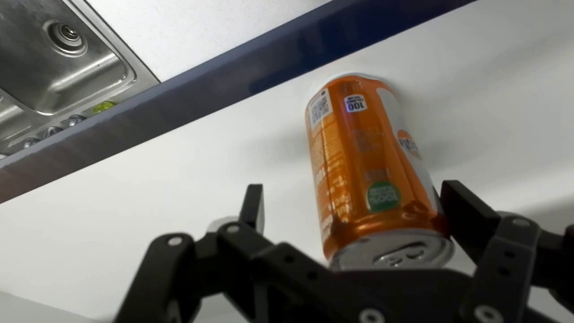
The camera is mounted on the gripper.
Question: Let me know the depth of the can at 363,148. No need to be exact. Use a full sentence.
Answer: The can at 363,148 sits 16 cm from the camera.

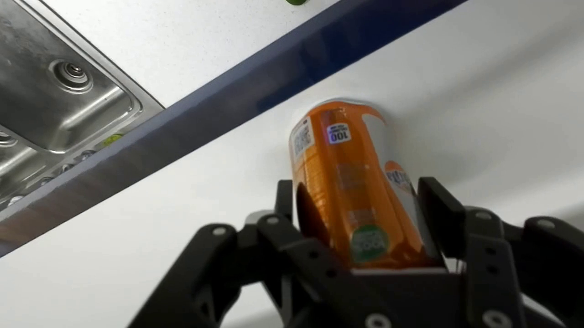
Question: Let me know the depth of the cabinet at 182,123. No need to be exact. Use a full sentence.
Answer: The cabinet at 182,123 sits 23 cm from the camera.

